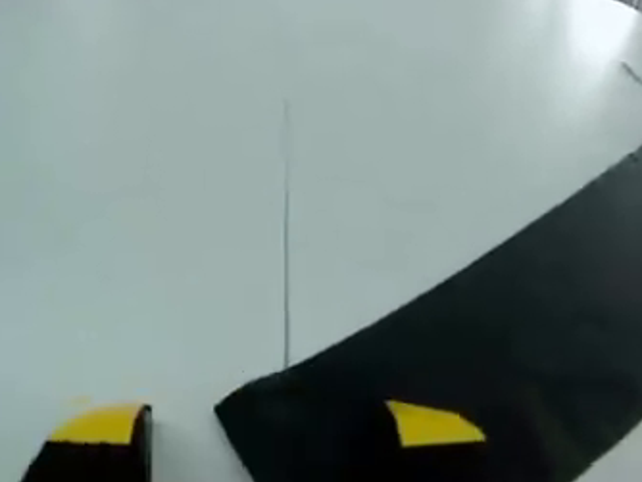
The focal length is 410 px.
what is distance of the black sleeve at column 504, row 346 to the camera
14.9 centimetres.
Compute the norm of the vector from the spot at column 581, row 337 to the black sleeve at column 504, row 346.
4.4 centimetres.
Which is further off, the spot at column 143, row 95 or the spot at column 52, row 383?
The spot at column 143, row 95.
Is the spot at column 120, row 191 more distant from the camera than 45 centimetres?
No.
